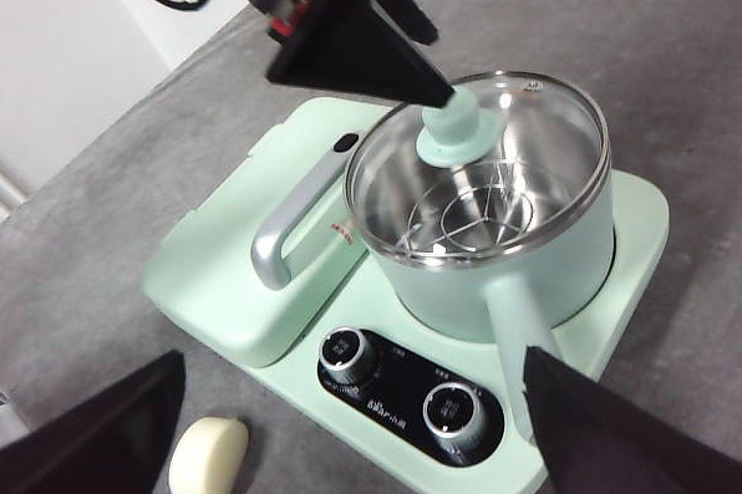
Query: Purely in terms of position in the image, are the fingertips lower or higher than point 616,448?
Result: Higher.
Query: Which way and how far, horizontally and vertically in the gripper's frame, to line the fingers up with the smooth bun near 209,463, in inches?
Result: Left by 4.0in; down by 8.8in.
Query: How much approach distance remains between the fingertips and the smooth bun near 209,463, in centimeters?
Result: 20.6cm.
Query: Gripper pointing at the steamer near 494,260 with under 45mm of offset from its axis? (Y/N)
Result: N.
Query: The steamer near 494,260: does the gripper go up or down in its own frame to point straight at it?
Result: Down.
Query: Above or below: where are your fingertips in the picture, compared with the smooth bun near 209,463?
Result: Above.
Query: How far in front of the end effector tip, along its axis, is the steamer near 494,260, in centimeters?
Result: 15.8cm.
